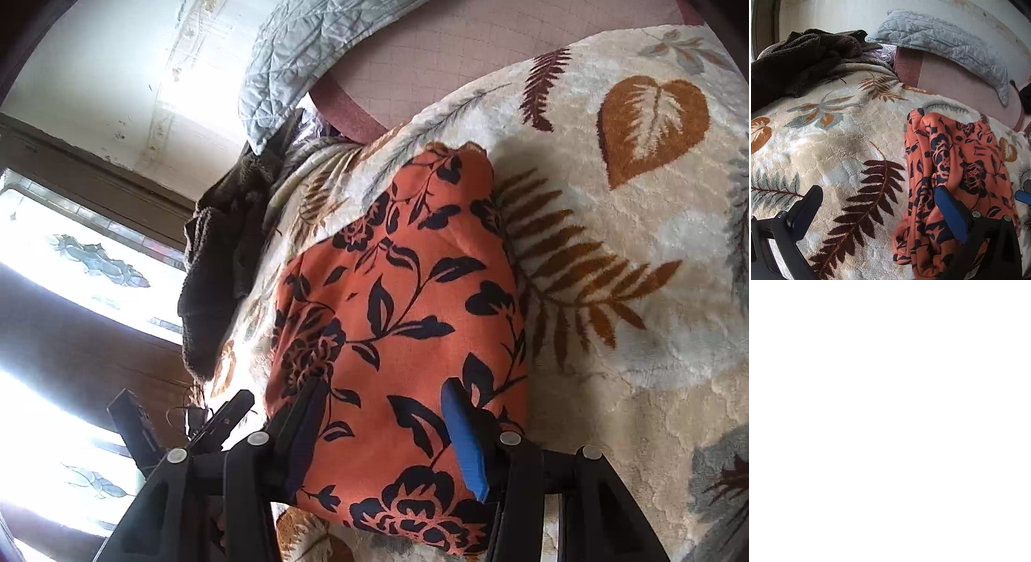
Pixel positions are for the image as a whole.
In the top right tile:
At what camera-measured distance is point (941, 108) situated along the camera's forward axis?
36.7 centimetres

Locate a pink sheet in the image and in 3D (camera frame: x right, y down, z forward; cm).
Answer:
[954, 86], at (25.6, -21.6, 45.7)

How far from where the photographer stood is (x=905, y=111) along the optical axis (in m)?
0.311

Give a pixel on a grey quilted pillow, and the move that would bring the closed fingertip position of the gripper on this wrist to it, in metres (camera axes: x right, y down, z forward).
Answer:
(943, 43), offset (0.193, -0.360, 0.196)

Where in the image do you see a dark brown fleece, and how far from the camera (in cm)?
(788,64), 22.3 cm

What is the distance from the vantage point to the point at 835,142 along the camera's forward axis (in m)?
0.174

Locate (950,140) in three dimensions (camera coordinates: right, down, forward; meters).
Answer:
(0.084, -0.001, 0.173)

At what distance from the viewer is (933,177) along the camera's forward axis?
14.1 centimetres

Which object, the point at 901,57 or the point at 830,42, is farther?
the point at 901,57

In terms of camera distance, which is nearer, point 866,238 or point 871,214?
point 866,238

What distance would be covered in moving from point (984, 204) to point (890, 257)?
13.0 centimetres

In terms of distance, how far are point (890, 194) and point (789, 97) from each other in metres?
0.338

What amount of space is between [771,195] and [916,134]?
0.227 m

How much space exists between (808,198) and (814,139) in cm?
11.4

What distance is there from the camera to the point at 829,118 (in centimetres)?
22.2

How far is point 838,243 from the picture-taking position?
0.100m

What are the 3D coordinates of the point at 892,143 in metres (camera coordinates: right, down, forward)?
(0.003, 0.006, 0.229)

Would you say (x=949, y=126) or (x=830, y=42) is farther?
(x=830, y=42)

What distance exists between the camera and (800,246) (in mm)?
81

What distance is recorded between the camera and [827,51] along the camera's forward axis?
1.143 ft

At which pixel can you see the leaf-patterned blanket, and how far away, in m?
(835,140), 0.176 m
